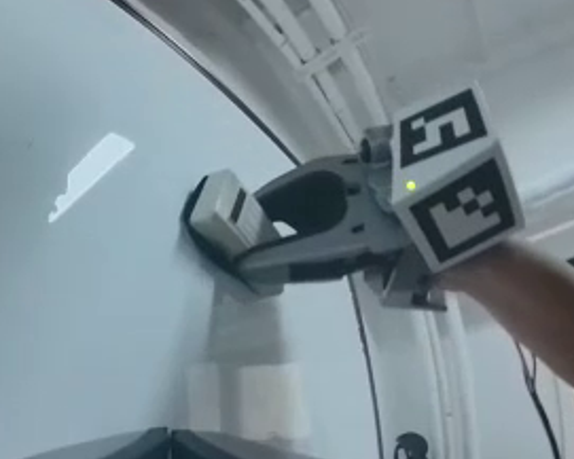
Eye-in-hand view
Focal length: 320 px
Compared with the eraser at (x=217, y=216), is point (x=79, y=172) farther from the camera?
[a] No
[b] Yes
a
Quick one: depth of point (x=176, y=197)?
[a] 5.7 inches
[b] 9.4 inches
b
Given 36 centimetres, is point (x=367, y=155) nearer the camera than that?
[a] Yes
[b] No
a
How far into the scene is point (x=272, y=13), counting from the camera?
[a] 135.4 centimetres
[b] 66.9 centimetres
a
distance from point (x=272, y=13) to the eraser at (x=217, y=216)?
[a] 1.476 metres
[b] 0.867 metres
a
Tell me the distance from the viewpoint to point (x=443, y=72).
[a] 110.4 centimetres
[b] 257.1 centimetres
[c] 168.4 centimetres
b
